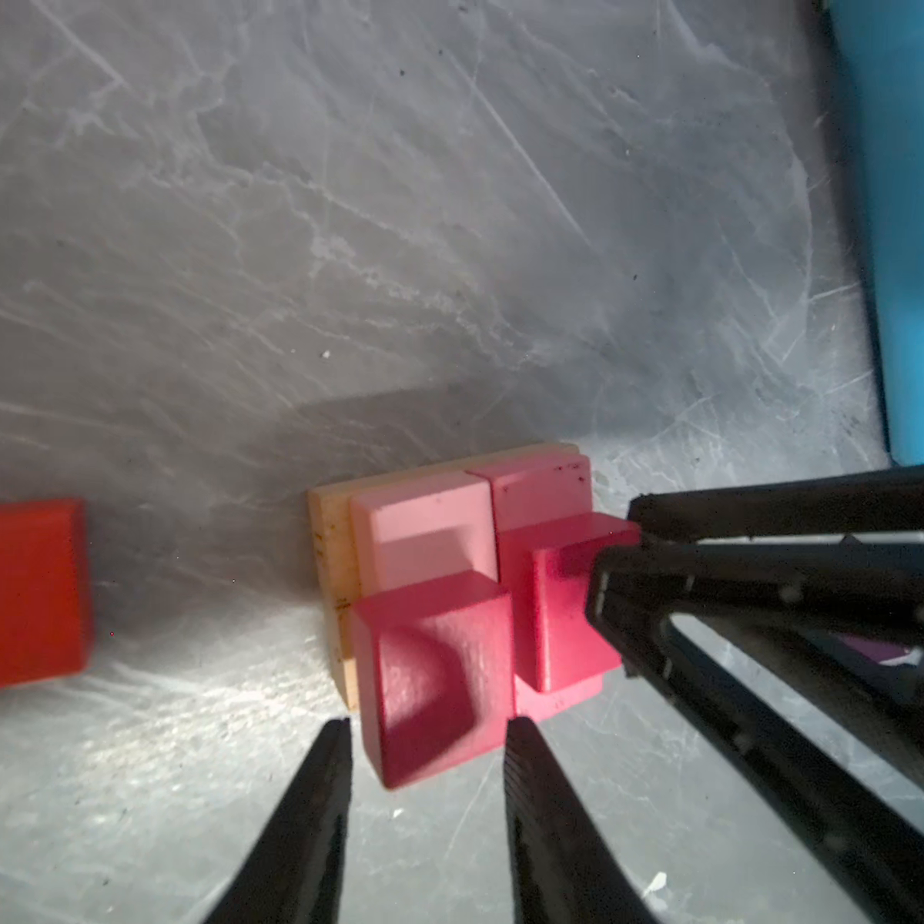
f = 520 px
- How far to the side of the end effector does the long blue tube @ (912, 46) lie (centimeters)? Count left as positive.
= -16.7
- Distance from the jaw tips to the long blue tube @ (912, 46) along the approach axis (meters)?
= 0.151
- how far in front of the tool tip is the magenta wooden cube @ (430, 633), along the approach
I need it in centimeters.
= 1.1
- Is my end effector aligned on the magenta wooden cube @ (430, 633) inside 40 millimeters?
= yes
